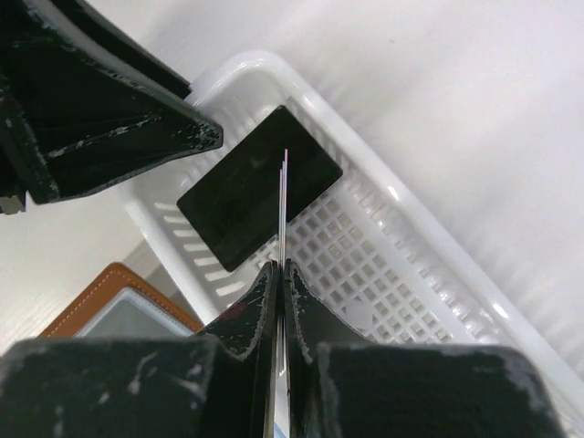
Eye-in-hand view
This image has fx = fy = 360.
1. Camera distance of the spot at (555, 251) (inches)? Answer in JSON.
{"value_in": 6.8}
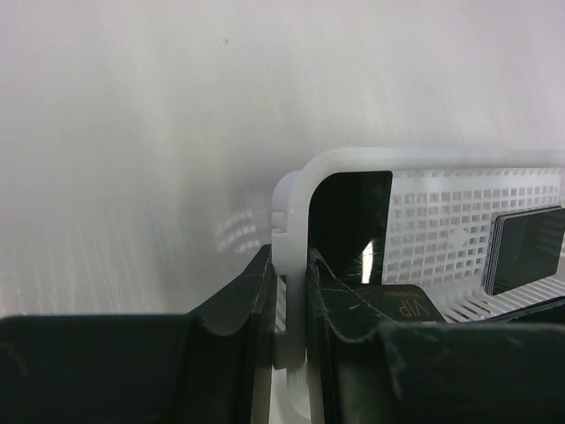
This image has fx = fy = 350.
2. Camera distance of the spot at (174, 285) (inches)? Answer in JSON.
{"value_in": 5.8}
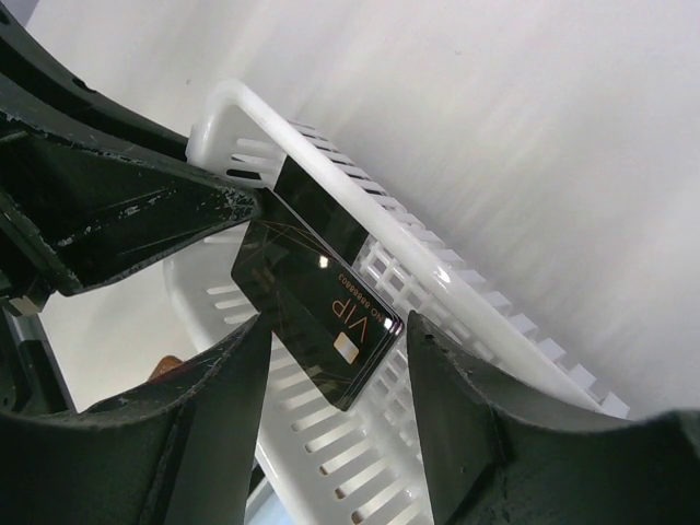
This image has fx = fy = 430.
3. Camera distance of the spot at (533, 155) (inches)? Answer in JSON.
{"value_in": 6.6}
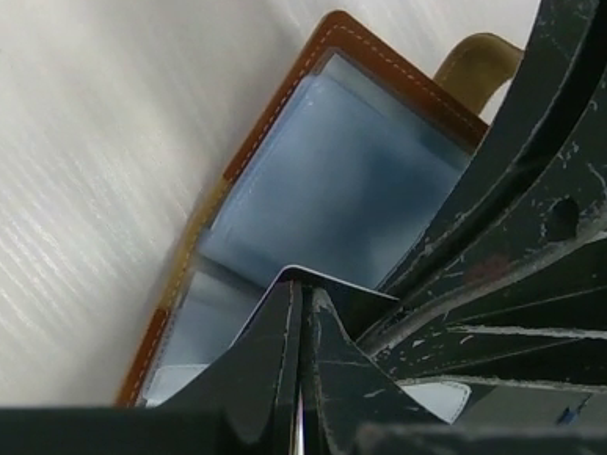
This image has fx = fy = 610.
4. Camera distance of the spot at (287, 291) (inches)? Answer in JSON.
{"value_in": 5.4}
